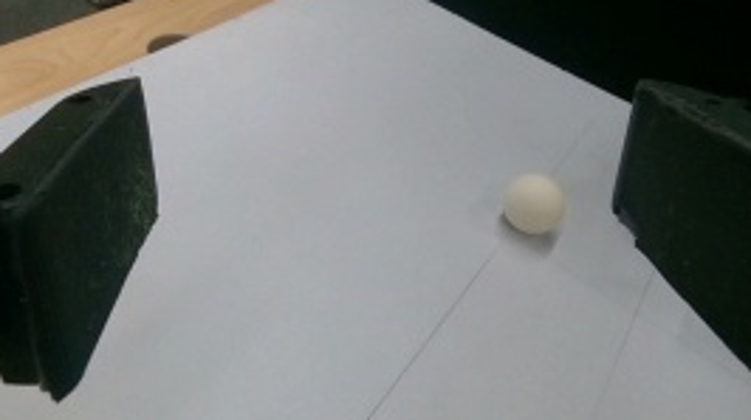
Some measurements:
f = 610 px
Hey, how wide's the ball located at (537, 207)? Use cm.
3.9
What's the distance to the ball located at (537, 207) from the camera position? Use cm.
39.4
